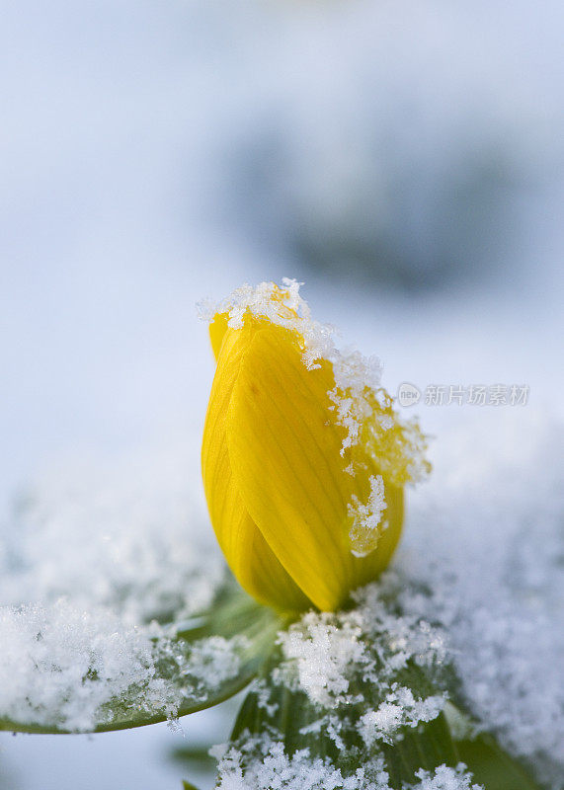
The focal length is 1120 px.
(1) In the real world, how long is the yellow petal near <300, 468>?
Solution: 1.8cm.
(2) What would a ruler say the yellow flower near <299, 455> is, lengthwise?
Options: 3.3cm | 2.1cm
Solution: 2.1cm
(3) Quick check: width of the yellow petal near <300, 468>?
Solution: 0.8cm.
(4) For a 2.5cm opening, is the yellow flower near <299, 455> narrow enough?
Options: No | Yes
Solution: Yes
